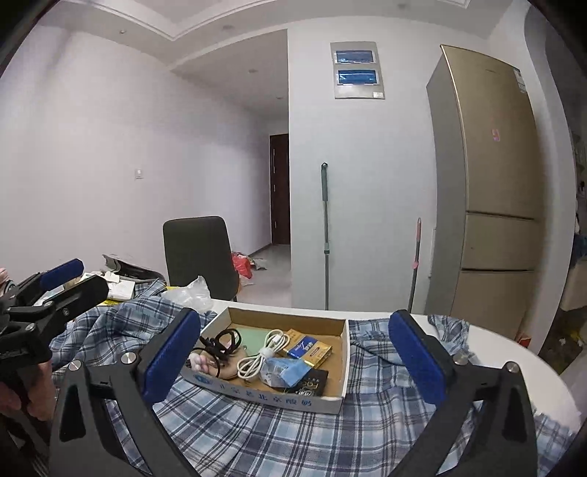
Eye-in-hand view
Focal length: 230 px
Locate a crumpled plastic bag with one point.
(191, 294)
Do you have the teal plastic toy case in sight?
No.
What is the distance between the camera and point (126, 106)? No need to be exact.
120cm.
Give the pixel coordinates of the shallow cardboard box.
(264, 398)
